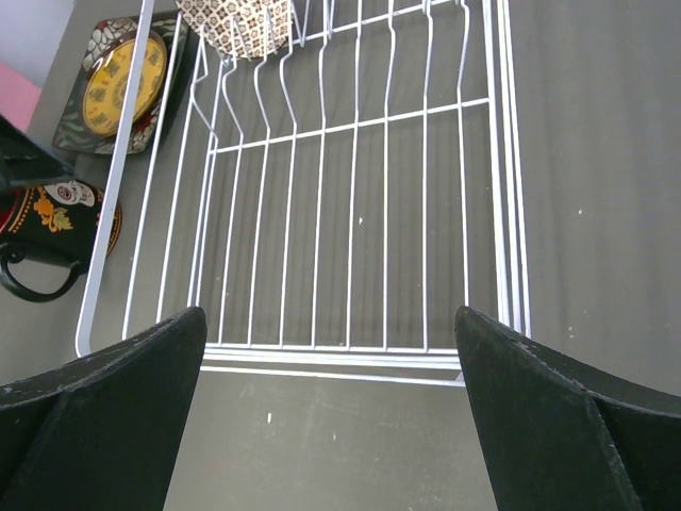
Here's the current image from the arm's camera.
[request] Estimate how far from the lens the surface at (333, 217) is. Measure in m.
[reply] That's 0.375 metres.
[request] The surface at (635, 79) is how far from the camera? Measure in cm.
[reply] Looks like 30.7 centimetres.
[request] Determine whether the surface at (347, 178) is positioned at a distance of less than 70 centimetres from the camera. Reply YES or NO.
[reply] YES.
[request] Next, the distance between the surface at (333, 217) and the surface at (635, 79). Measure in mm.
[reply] approx 255 millimetres
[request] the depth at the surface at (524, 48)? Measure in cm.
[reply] About 34.7 centimetres.
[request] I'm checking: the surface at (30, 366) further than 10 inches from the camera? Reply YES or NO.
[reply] YES.
